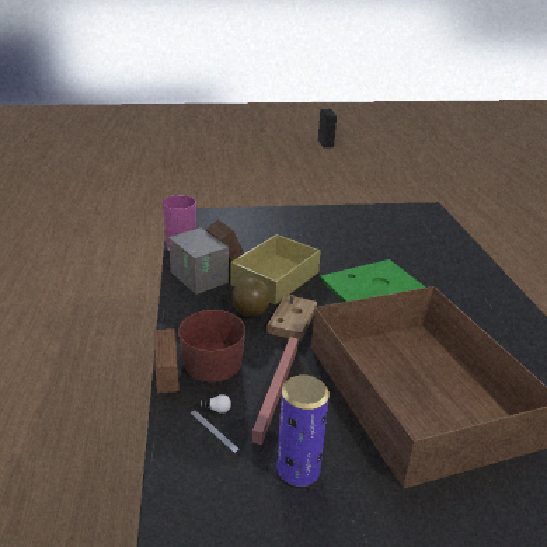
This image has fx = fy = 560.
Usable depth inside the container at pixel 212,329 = 6 cm
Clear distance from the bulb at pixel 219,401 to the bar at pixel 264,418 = 4 cm
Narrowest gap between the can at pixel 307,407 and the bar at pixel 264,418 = 3 cm
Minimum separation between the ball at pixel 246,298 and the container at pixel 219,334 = 6 cm
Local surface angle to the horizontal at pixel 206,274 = 90 deg
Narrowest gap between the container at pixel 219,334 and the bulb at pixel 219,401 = 4 cm
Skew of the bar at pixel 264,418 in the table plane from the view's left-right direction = 75 deg
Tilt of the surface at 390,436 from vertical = 0 deg
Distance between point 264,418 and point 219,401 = 7 cm
